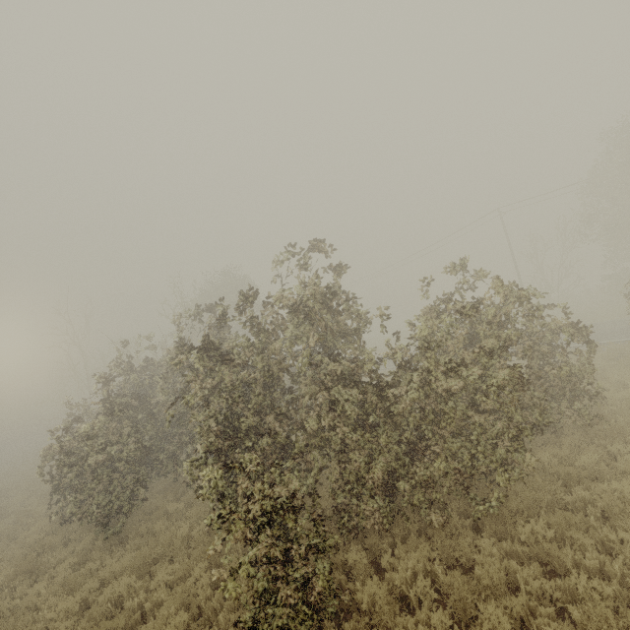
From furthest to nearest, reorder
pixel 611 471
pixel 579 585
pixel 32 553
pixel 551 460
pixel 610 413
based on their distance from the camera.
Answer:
1. pixel 32 553
2. pixel 610 413
3. pixel 551 460
4. pixel 611 471
5. pixel 579 585

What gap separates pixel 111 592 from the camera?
7660mm

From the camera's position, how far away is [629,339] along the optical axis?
666 inches

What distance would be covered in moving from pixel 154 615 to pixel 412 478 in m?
6.55

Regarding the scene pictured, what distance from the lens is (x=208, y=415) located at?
8406 millimetres

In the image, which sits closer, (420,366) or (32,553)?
(420,366)

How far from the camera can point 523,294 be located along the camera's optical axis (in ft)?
25.0

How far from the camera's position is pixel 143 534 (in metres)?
10.5

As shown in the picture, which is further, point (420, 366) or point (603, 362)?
point (603, 362)

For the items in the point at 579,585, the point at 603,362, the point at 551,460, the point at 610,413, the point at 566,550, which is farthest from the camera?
the point at 603,362

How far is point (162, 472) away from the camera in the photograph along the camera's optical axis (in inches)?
511

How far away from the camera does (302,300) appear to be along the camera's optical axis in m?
8.35

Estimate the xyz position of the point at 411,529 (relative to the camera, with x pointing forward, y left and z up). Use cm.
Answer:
(709, -218, -482)

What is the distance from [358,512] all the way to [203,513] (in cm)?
599

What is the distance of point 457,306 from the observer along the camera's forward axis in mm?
7898

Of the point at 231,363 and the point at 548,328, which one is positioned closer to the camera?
the point at 231,363

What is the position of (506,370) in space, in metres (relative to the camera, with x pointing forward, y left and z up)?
(6.18, -3.76, -1.09)

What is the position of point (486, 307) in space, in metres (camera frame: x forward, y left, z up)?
(8.24, -4.49, 0.19)

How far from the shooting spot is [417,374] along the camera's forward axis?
7383mm

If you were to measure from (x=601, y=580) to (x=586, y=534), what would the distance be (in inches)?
40.1

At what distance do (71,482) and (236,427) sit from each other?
796 centimetres

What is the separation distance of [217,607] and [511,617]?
218 inches
